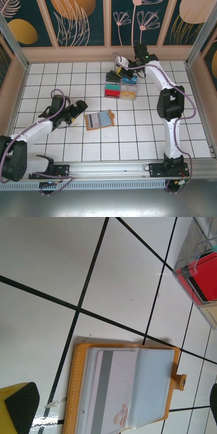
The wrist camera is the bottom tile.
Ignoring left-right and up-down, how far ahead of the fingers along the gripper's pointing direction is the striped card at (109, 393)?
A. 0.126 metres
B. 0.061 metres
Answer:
B
